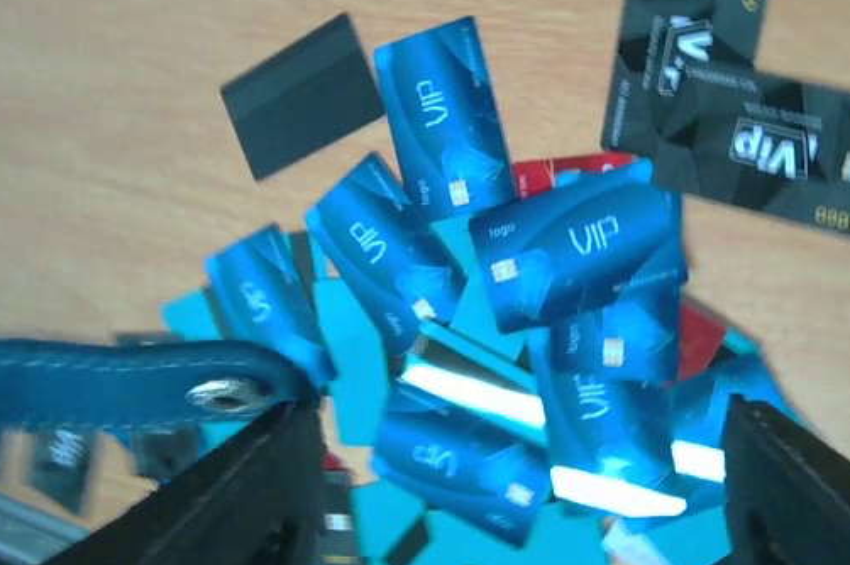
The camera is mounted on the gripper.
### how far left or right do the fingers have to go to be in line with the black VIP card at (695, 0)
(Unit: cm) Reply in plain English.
For the fingers to line up with the black VIP card at (695, 0), the hand should shift 6.8 cm to the right.

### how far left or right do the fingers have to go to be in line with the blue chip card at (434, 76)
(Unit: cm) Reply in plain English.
For the fingers to line up with the blue chip card at (434, 76), the hand should shift 4.1 cm to the left.

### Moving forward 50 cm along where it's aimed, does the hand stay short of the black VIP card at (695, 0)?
No.

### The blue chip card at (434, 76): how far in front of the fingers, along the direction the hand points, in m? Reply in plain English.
The along-axis distance from the fingertips to the blue chip card at (434, 76) works out to 0.226 m.

